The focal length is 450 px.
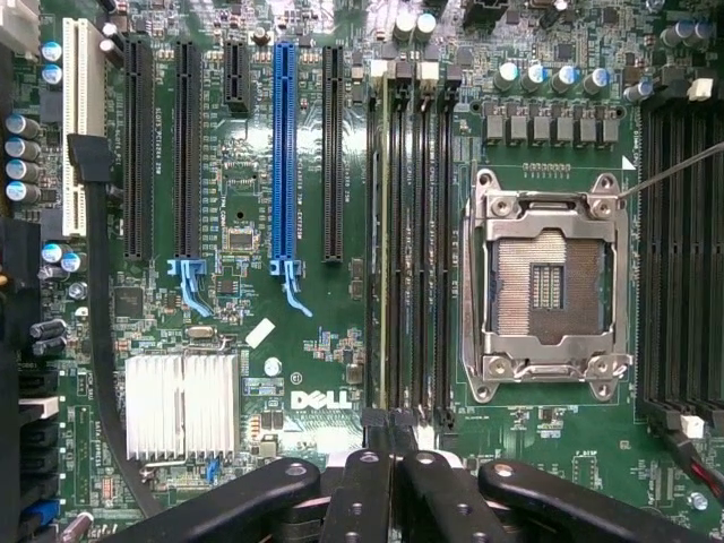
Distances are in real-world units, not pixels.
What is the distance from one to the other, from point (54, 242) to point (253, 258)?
0.08 meters

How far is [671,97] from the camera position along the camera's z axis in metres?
0.18

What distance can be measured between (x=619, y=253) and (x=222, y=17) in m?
0.20

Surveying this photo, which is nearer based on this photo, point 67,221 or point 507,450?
point 67,221

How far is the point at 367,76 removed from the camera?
194 millimetres

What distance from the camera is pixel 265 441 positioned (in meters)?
0.19

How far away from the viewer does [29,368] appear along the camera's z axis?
188mm

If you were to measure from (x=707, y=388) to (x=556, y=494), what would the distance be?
160 mm

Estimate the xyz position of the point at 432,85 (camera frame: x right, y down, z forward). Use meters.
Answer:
(0.029, -0.077, 0.179)

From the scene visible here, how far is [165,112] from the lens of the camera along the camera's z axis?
189 mm

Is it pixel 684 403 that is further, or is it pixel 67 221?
pixel 684 403

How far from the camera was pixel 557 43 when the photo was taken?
7.81 inches

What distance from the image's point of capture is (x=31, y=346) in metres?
0.18

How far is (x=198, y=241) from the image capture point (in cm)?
18.9

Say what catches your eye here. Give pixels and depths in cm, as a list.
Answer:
- motherboard [329,375]: 19.4 cm
- finned aluminium heatsink [182,405]: 18.2 cm

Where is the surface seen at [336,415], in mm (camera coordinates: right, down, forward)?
(-11, 60, 194)
